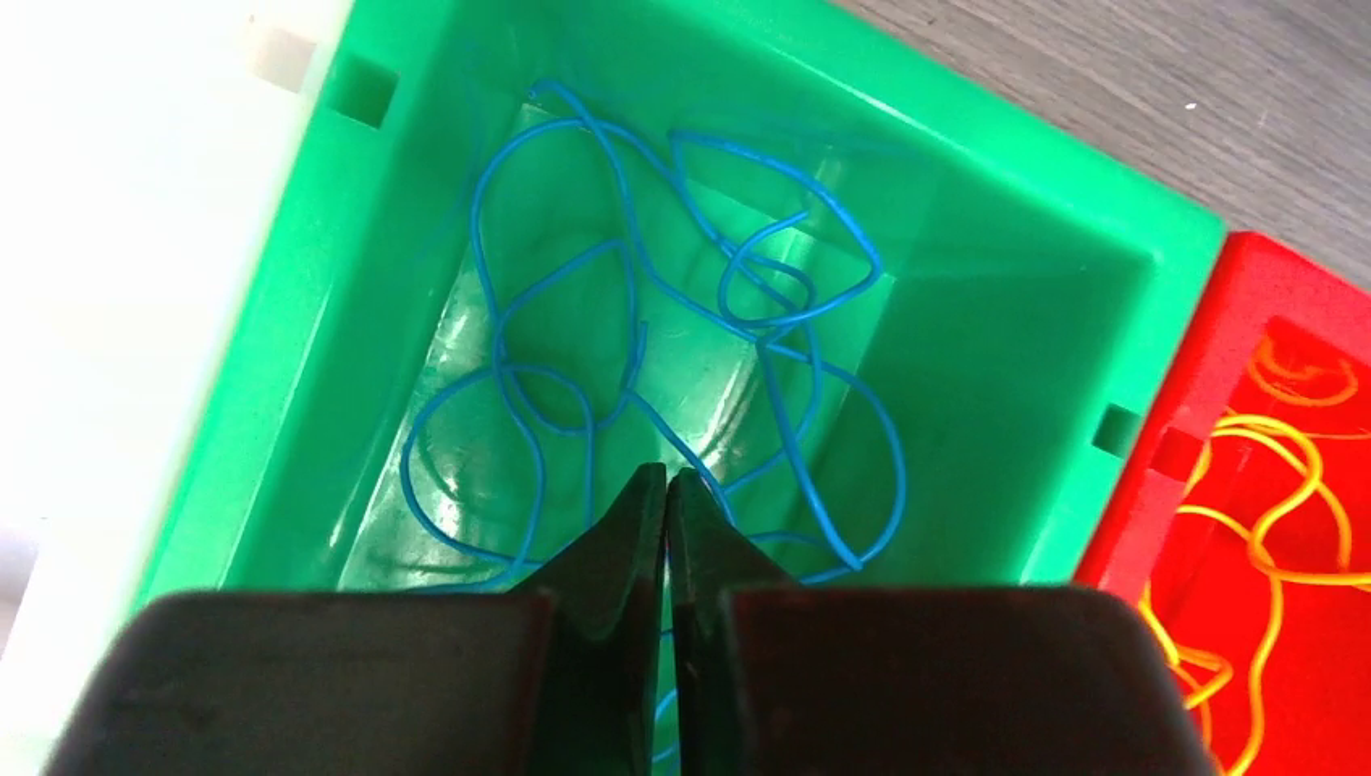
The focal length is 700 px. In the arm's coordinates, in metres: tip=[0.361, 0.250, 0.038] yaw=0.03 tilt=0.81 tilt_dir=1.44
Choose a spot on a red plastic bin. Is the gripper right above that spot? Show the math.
Red plastic bin: pixel (1278, 306)
Going straight down, the gripper lands at: (650, 465)
Error right in the image: about 0.085 m
Error up in the image: about 0.034 m
Image right, in the arm's axes = (cos(yaw), sin(yaw)) = (cos(0.03), sin(0.03)) = (1.000, 0.030)
Image up, in the arm's axes = (-sin(yaw), cos(yaw)) = (-0.030, 1.000)
Move = error right * image right + error up * image up = 0.085 * (1.000, 0.030) + 0.034 * (-0.030, 1.000) = (0.084, 0.037) m
Goal = tip + move = (0.361, 0.250) + (0.084, 0.037) = (0.445, 0.287) m
Distance to move = sqrt(0.084^2 + 0.037^2) = 0.092 m
Lined up (within 0.02 m)? 0.092 >= 0.02, so no
